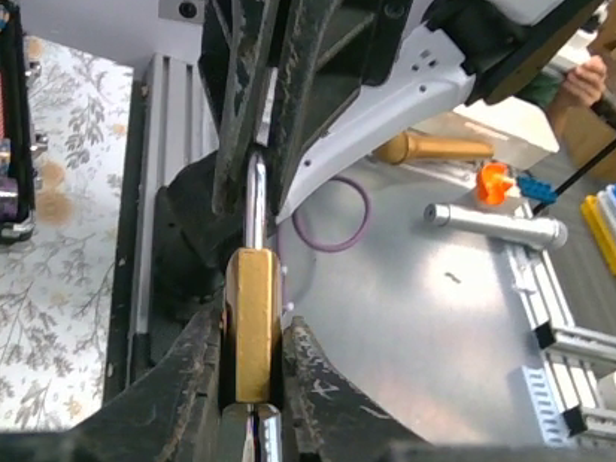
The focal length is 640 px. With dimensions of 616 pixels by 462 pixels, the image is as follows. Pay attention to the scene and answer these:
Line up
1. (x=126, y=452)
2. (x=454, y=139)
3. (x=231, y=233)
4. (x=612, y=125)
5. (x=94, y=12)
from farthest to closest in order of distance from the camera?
(x=612, y=125)
(x=454, y=139)
(x=94, y=12)
(x=231, y=233)
(x=126, y=452)

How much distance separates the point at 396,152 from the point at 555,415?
14.67 inches

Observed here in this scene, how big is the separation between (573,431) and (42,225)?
2.020 feet

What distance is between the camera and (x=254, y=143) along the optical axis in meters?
0.14

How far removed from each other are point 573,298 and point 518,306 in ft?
5.83

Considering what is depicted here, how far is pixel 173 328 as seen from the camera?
1.819 feet

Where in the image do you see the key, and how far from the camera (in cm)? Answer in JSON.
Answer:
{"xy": [257, 194], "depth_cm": 14.0}

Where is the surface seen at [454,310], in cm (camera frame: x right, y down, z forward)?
(17.1, 9.5, 77.1)

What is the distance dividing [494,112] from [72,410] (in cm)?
75.6

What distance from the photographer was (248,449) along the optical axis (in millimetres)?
123

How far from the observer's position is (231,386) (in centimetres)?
12.0

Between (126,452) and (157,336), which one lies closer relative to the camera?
(126,452)

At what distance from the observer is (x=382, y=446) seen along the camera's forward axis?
73 millimetres

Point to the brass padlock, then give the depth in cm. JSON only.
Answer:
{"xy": [251, 318], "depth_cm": 12.6}

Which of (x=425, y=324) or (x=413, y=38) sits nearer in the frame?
(x=413, y=38)

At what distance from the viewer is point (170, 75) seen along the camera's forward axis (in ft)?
2.50

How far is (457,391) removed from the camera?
2.284 feet

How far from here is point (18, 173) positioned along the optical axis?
0.53 meters

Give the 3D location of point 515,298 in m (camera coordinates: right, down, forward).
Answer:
(0.265, 0.088, 0.845)
